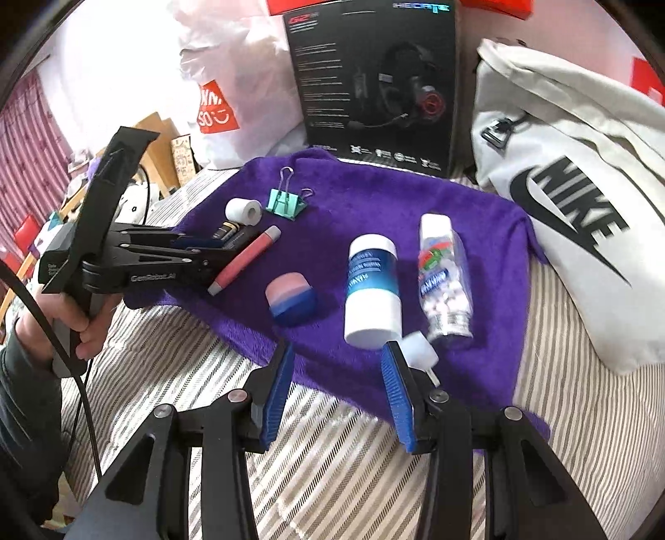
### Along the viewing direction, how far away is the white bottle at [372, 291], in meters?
Around 0.155 metres.

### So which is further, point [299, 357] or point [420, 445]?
Point [299, 357].

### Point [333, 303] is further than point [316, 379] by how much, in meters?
Around 0.064 metres.

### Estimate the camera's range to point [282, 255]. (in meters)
Around 0.232 metres.

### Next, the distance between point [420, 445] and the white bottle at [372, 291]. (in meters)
Around 0.103 metres.

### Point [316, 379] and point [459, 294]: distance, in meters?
Around 0.099 metres.

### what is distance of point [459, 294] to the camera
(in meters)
Around 0.146 metres.

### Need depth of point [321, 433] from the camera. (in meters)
Around 0.142 metres.

